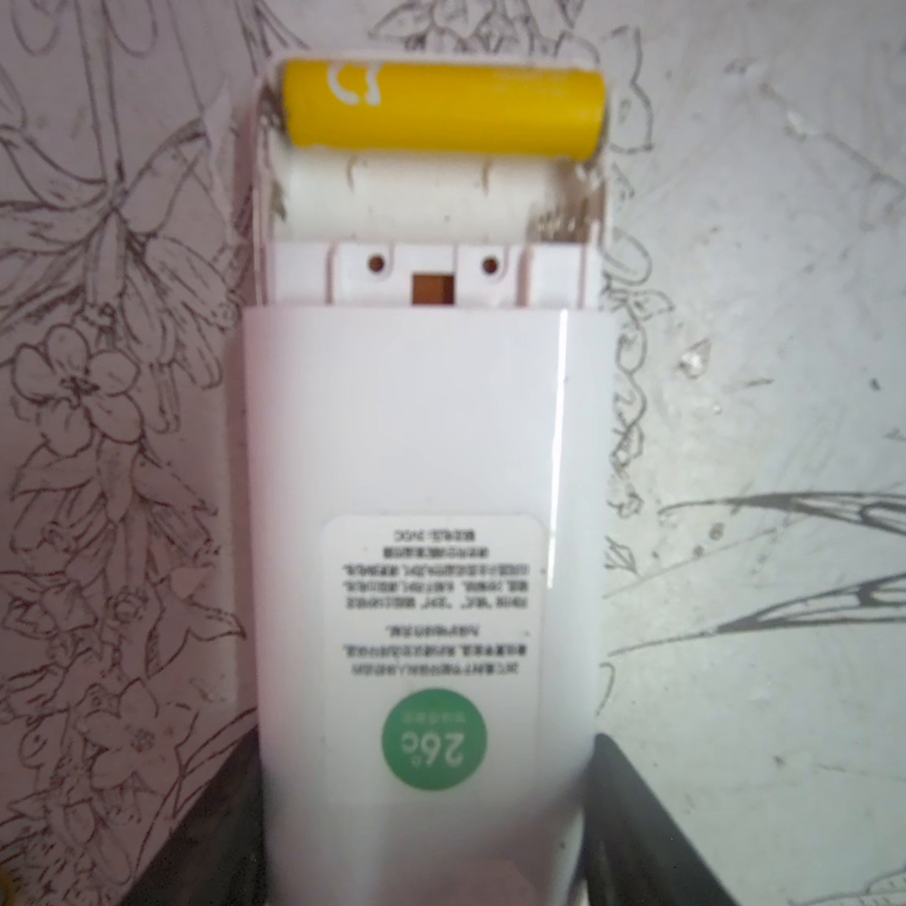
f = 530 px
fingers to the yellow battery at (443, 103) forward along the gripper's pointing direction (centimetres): 2.5
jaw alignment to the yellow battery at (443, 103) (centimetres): right: 0.4 and up: 9.6
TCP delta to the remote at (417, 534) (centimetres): left: 0.0, up: 4.5 and forward: 0.2
